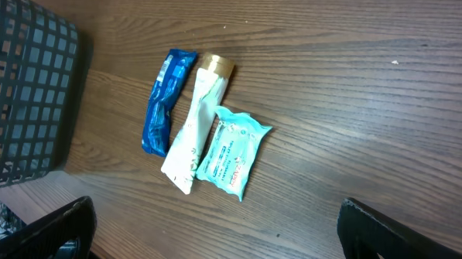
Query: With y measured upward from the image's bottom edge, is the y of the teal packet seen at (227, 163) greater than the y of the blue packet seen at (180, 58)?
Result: no
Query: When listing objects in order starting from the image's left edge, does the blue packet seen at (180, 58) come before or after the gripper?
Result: before
